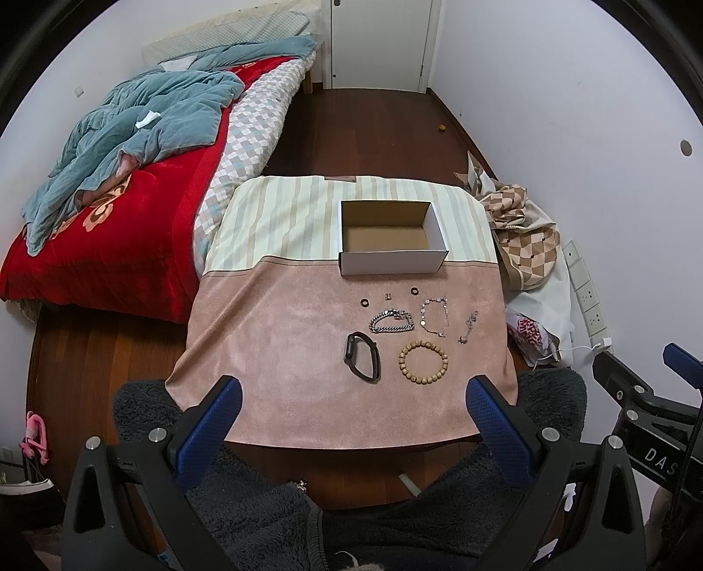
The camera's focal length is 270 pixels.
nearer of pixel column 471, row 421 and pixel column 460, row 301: pixel column 471, row 421
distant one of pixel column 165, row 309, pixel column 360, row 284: pixel column 165, row 309
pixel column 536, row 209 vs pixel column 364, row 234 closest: pixel column 364, row 234
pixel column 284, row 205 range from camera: 543 mm
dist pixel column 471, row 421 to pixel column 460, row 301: 211 mm
